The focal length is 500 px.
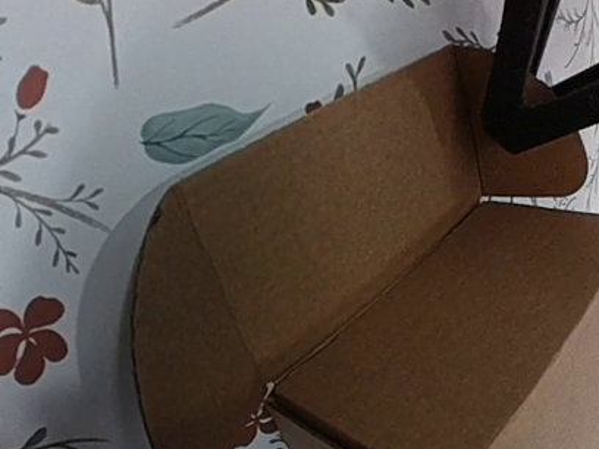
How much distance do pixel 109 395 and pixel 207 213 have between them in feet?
0.149

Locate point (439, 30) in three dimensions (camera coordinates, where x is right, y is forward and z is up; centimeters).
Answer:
(4.6, 15.4, 6.5)

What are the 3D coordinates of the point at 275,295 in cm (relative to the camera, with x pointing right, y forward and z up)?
(-0.6, 11.8, -1.7)

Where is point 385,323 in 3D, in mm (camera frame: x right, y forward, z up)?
(23, 129, -26)

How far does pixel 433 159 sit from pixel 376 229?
0.032 metres

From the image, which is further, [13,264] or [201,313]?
[201,313]

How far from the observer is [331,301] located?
128 mm

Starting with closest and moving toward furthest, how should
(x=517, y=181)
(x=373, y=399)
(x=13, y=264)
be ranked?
(x=13, y=264)
(x=373, y=399)
(x=517, y=181)

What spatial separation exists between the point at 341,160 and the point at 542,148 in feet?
0.226

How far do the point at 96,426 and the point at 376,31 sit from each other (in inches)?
4.97

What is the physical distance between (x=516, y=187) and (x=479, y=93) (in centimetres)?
3.3

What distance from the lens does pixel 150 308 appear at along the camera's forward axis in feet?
0.336

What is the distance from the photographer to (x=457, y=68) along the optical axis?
154mm

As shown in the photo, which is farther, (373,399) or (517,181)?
(517,181)

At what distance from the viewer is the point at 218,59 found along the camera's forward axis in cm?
10.8

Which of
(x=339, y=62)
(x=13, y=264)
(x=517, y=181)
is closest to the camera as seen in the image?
(x=13, y=264)

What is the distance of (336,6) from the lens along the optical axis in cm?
12.7

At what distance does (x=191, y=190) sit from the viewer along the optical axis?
0.347 ft

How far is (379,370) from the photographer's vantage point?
115mm

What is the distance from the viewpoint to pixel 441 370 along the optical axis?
0.108m

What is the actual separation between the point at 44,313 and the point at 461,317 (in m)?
0.098

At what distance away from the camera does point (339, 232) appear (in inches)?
5.04

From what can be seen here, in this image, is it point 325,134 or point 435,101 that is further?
point 435,101
